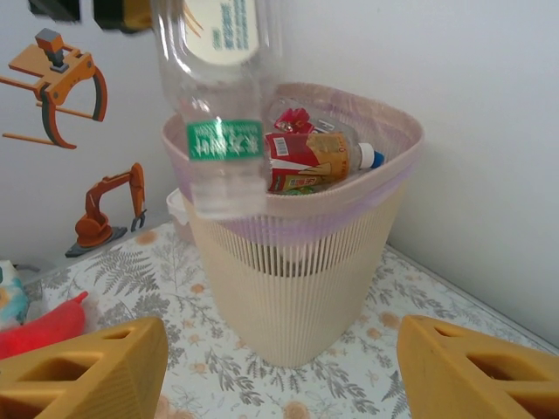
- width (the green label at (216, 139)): 0.019 m.
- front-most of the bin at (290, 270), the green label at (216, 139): The green label.
